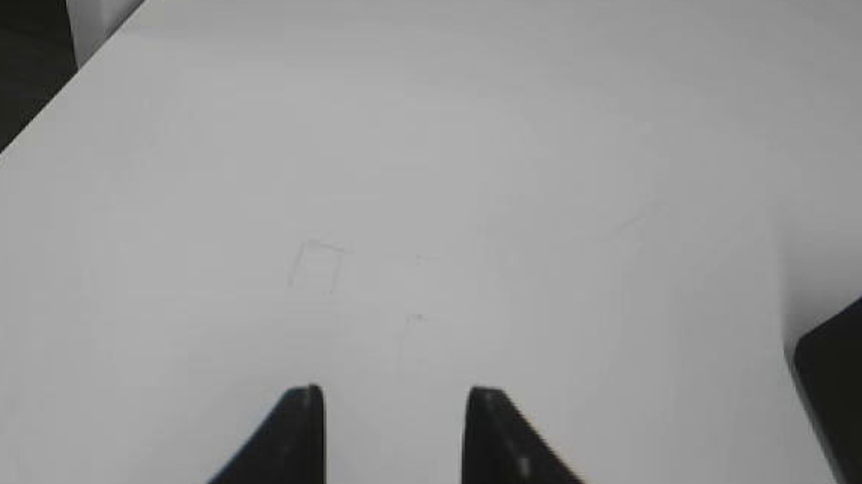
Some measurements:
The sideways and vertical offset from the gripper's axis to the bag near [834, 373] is 0.22 m to the right and 0.12 m down.
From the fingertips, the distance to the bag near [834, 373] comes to 0.34 m.
